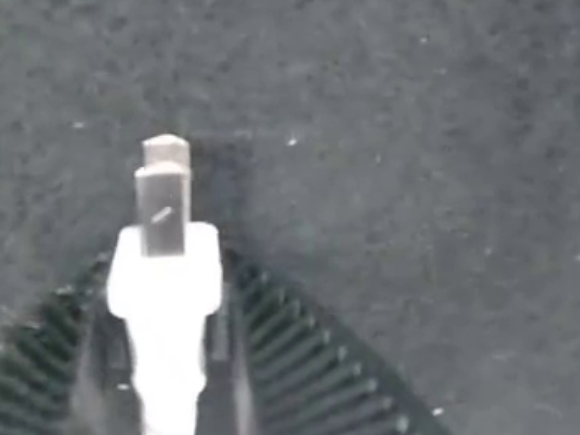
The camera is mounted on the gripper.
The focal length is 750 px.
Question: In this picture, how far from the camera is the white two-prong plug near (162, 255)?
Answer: 10.3 cm

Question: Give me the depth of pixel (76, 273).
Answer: 11.3 cm

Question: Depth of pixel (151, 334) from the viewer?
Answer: 10.6 cm

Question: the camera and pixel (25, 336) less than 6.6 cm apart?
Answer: no

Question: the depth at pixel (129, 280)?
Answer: 10.3 cm

